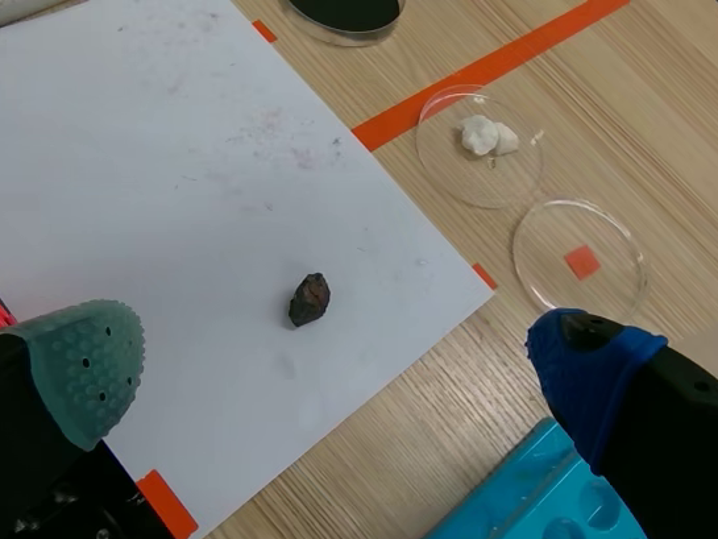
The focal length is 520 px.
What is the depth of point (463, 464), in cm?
27.3
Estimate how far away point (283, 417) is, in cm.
26.1
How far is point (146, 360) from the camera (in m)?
0.256
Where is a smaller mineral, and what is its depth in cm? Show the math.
Location: (308, 303)
Edges: (298, 326), (322, 277)
Apparent size = sqrt((322 - 298)^2 + (326 - 277)^2) = 55 px
Real size: about 2.8 cm
Distance from the camera = focal length * real size / apparent size = 520 * 2.8 / 55 = 26.5 cm
